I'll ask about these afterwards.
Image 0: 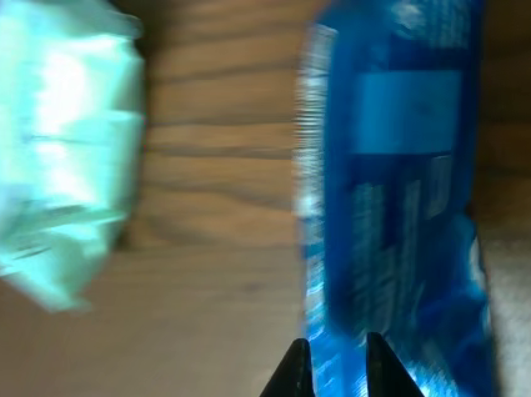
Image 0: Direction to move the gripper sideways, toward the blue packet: right.
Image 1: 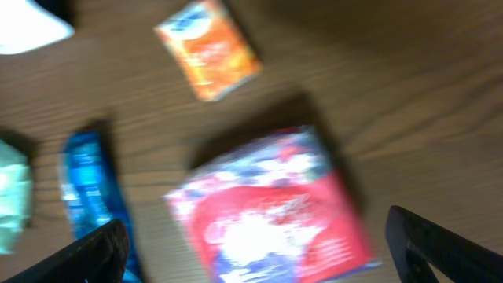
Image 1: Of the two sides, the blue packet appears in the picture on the left.
